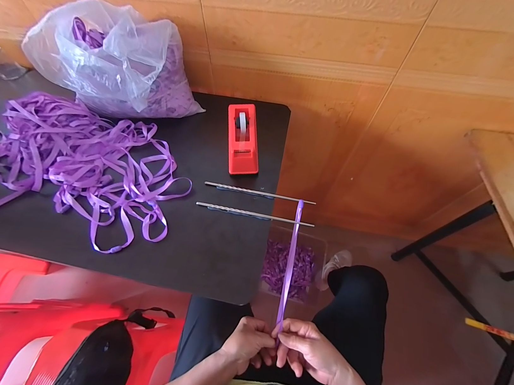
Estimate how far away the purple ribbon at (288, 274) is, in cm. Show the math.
Endpoints: (302, 200), (277, 331)
Actual span ≈ 25.8 cm
Span in the image = √((302 - 277)² + (331 - 200)²) = 133 px
Focal length ≈ 220 px
Distance from the camera = focal length · actual span / span in the image = 220 · 25.8 / 133 = 42.7 cm
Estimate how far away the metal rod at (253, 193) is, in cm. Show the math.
Endpoints: (204, 183), (316, 204)
Actual span ≈ 22.5 cm
Span in the image = √((316 - 204)² + (204 - 183)²) = 114 px
Distance from the camera = focal length · actual span / span in the image = 220 · 22.5 / 114 = 43.4 cm
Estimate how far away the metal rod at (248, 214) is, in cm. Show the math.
Endpoints: (195, 203), (314, 226)
Actual span ≈ 22.6 cm
Span in the image = √((314 - 195)² + (226 - 203)²) = 121 px
Distance from the camera = focal length · actual span / span in the image = 220 · 22.6 / 121 = 41.1 cm
